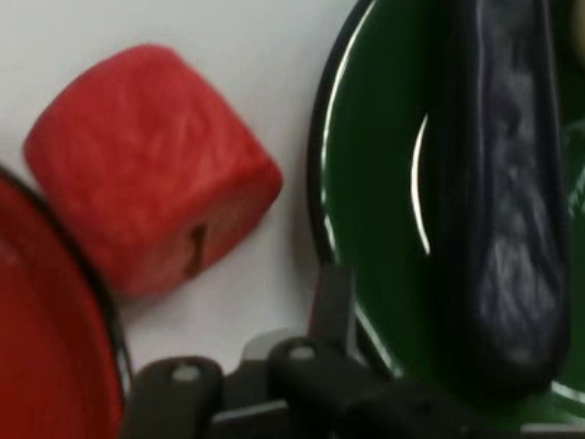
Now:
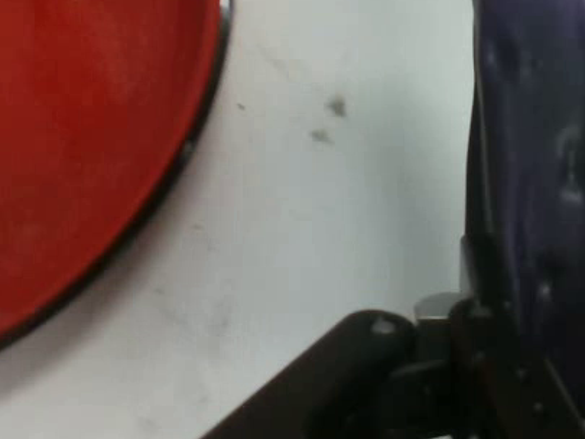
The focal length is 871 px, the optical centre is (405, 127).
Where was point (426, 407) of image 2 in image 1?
moved
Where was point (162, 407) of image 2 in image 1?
out of view
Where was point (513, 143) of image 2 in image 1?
moved
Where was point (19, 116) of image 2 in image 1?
out of view
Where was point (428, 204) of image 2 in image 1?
out of view
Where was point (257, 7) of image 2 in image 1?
out of view
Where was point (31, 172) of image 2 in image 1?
out of view
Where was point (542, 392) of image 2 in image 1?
on the gripper
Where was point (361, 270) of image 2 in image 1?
out of view
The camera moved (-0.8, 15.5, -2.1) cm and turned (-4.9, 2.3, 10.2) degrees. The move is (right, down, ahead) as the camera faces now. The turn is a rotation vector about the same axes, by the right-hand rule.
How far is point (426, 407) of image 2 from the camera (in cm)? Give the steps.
Same point in image 1: it moved, so can't triangulate
Depth by eye ≈ 13.2 cm
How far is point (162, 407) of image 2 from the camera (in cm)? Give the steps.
Same point in image 1: out of view, so can't triangulate
Depth by eye ≈ 26.1 cm
